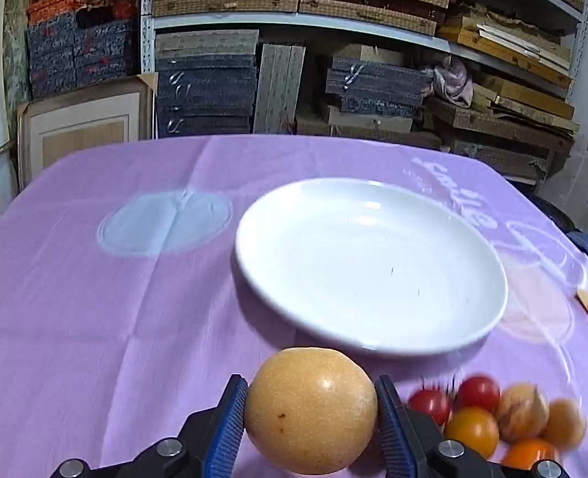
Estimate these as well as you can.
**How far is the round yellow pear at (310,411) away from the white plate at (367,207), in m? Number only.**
0.337

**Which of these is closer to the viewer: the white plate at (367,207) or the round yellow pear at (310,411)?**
round yellow pear

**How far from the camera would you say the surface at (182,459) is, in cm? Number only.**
6.5

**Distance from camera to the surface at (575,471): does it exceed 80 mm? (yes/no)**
yes

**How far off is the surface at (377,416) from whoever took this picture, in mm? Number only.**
97

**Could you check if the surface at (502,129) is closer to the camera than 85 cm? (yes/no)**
no

